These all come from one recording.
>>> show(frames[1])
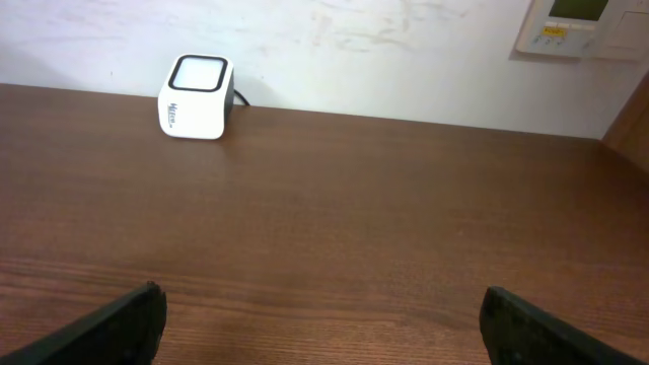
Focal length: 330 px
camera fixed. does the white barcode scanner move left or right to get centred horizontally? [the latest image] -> right
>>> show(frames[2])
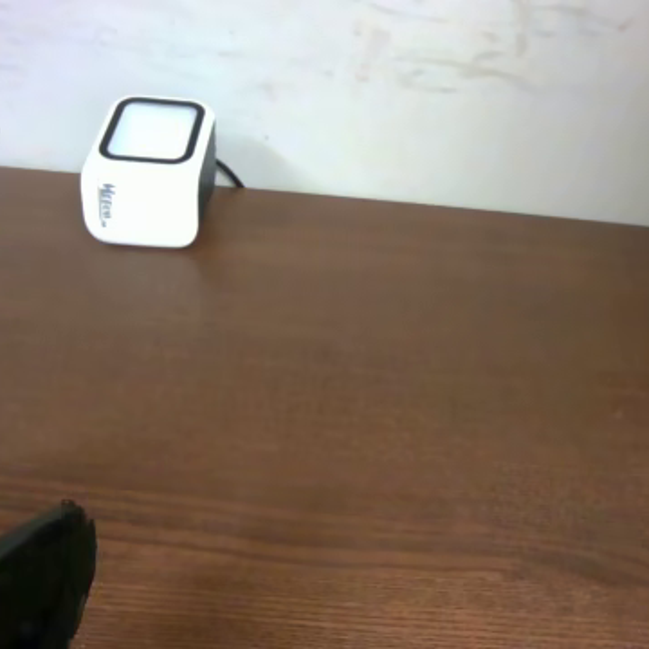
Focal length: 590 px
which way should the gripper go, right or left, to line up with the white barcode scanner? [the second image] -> left
